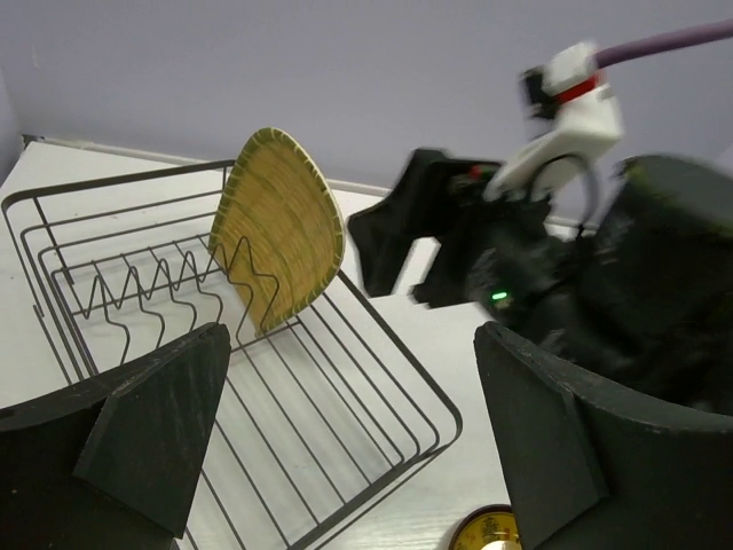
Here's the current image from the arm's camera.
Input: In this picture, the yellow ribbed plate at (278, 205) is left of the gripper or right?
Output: left
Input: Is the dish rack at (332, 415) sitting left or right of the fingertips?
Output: left
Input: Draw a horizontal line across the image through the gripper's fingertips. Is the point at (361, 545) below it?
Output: yes
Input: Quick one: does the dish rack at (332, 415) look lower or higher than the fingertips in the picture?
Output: lower
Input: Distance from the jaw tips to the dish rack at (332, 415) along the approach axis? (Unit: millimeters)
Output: 105 mm
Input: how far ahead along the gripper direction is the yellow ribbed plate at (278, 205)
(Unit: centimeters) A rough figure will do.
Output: 26 cm
